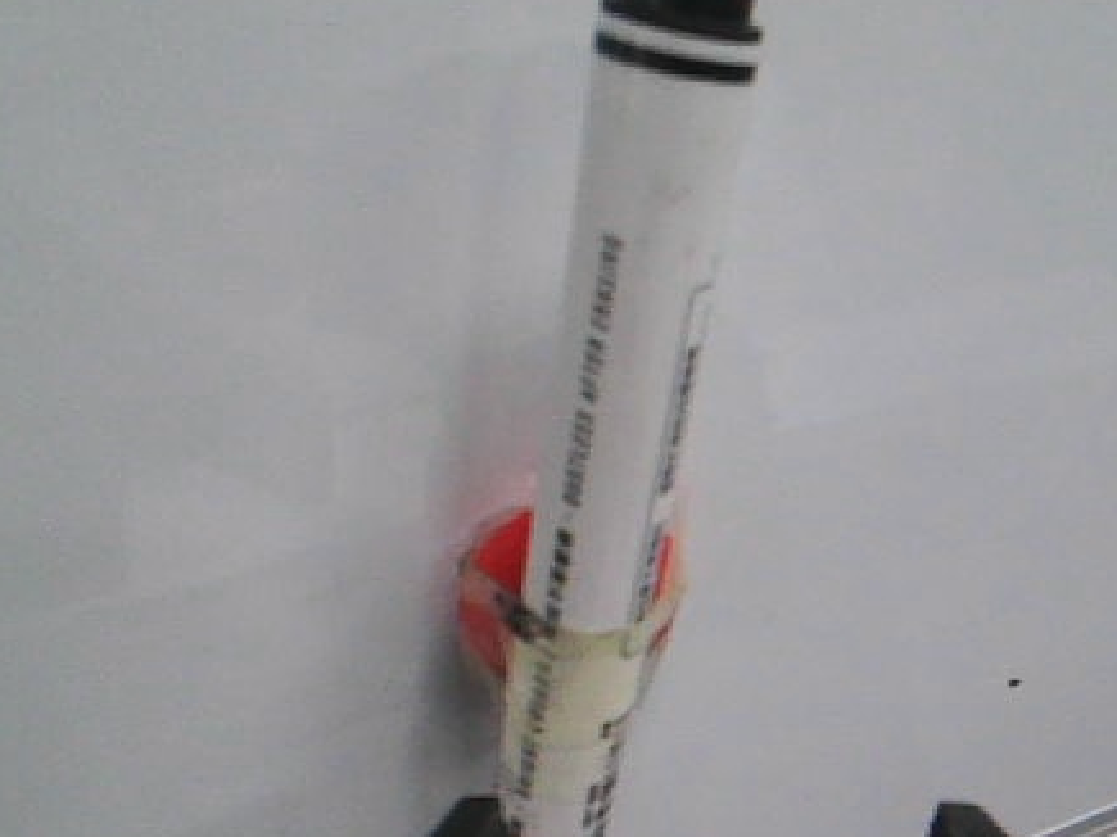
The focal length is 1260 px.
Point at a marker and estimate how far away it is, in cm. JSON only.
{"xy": [674, 68], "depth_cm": 11.3}
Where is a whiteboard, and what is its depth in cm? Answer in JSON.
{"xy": [1113, 463], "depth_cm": 20.2}
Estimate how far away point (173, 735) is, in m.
0.157
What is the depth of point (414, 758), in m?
0.174
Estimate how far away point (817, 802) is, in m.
0.213
